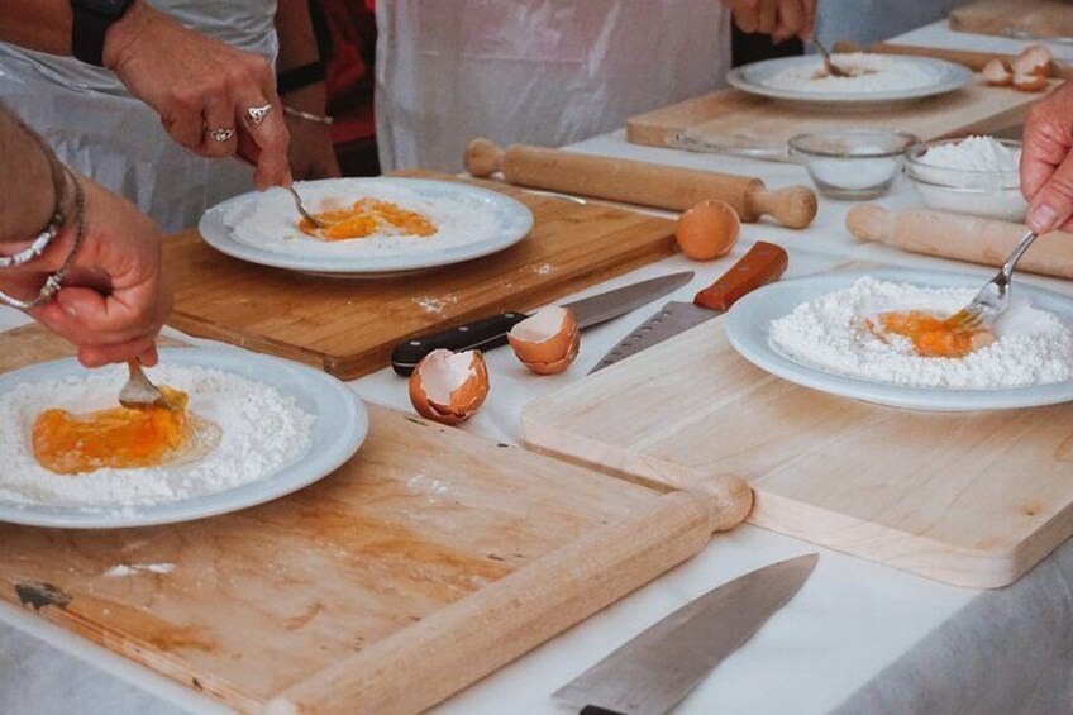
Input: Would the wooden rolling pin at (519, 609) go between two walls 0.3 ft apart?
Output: Yep.
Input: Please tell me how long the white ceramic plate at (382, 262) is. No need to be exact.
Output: Maybe 1 ft.
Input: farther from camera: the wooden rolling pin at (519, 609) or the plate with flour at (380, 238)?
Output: It would be the plate with flour.
